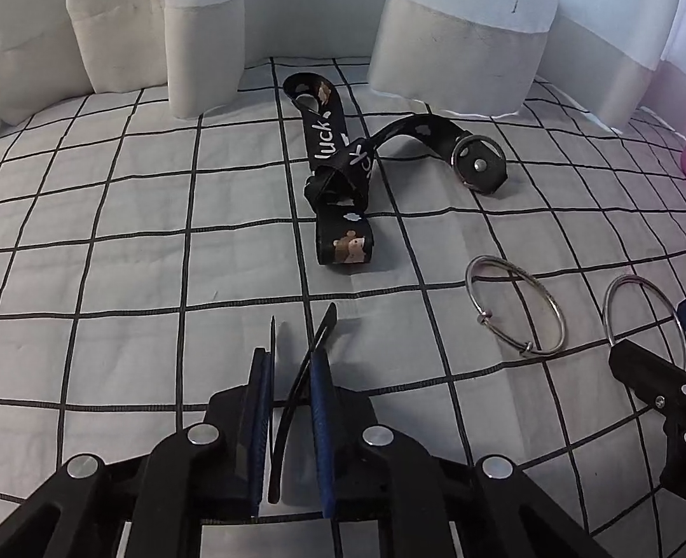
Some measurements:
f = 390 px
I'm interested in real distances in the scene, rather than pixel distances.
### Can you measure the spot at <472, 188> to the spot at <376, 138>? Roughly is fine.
58 millimetres

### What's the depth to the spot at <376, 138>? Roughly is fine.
171 millimetres

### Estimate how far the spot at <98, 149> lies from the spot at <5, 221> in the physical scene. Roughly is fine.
69 millimetres

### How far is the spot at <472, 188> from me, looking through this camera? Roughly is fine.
191 millimetres

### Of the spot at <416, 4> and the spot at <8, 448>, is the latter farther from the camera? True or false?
false

